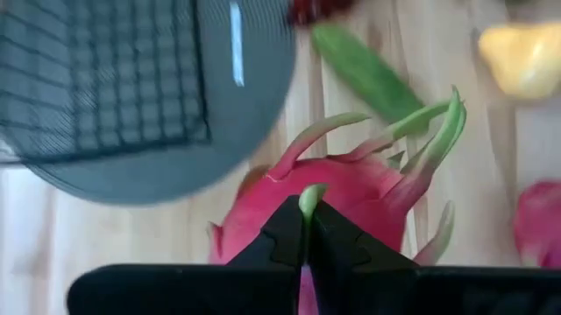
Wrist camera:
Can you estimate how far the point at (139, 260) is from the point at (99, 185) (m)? 0.095 m
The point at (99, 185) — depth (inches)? 12.4 in
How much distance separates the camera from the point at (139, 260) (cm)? 30.4 cm
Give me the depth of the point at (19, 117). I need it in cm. 32.8 cm
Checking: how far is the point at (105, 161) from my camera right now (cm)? 31.9 cm
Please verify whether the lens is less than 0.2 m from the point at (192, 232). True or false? false
